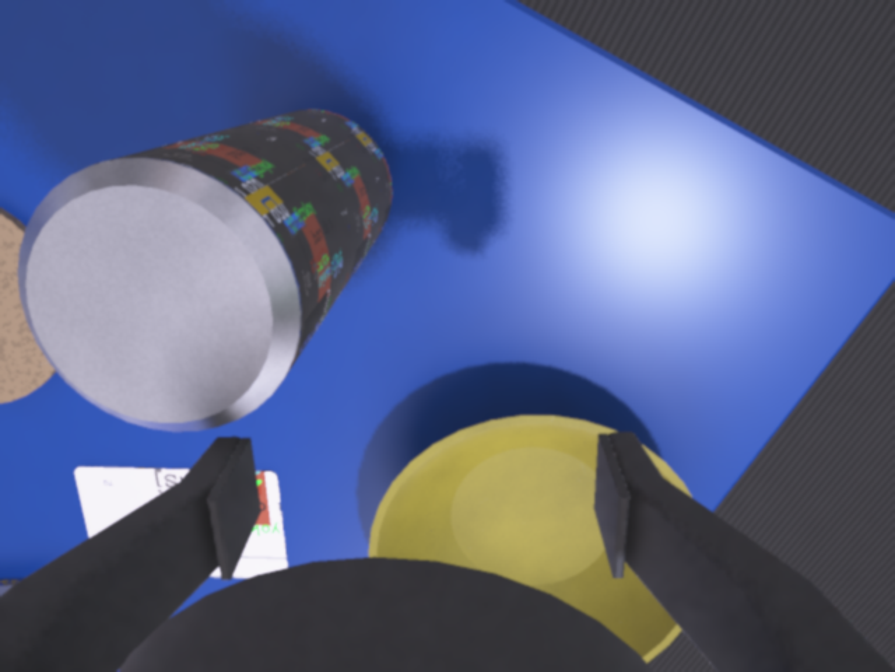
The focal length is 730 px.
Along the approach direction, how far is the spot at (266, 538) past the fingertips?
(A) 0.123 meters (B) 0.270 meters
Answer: A
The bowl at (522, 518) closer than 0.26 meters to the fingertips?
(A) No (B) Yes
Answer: B
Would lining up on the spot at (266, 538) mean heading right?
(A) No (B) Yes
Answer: A
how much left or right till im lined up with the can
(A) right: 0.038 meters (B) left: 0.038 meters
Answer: B
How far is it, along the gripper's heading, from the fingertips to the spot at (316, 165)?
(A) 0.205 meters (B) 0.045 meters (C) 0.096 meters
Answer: B
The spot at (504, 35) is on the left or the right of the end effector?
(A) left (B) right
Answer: B
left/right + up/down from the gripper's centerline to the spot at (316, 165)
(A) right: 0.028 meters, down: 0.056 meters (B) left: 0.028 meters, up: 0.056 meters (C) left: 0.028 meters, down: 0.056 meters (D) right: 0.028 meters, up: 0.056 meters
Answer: B
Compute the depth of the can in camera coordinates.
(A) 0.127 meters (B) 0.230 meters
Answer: A
